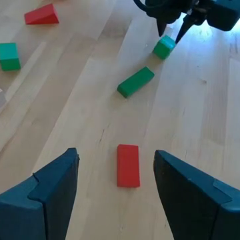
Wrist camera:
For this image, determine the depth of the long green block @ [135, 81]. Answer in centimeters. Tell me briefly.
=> Somewhere near 39.2 cm.
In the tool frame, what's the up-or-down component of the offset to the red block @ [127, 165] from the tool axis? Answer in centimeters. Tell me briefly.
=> Estimate: 11.4 cm down.
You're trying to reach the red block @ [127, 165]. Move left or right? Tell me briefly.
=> Pretty sure it's right.
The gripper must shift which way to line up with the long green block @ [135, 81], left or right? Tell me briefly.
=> Going by the photo, right.
